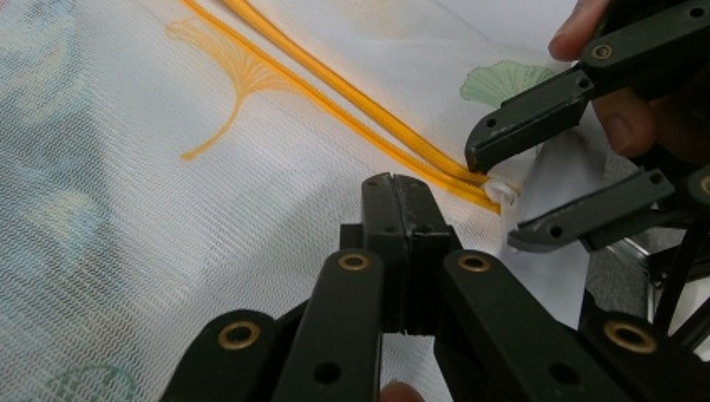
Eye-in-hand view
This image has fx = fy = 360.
Does the point at x=156, y=97 fall at a range of less than 5 cm from the camera? Reply YES or NO. Answer: NO
Identify the one closer to the camera: the point at x=553, y=376 or the point at x=533, y=62. Answer: point at x=553, y=376
Along the viewing direction, how far away is the point at x=468, y=92? Use cm. Leave out the unit. Answer: 15.5
Which is further off, the point at x=57, y=72 or the point at x=444, y=34? Answer: point at x=444, y=34
Is the point at x=154, y=146 nearer than 20 cm to the camera or not? Reply YES or NO. Answer: YES
Judging from the image, how far is the point at x=57, y=72 from the point at x=553, y=376? Use cm. Leave out the unit. Answer: 13.3
Can you measure the point at x=156, y=97 to the point at x=444, y=34? Use cm. Leave out the unit. Answer: 12.7
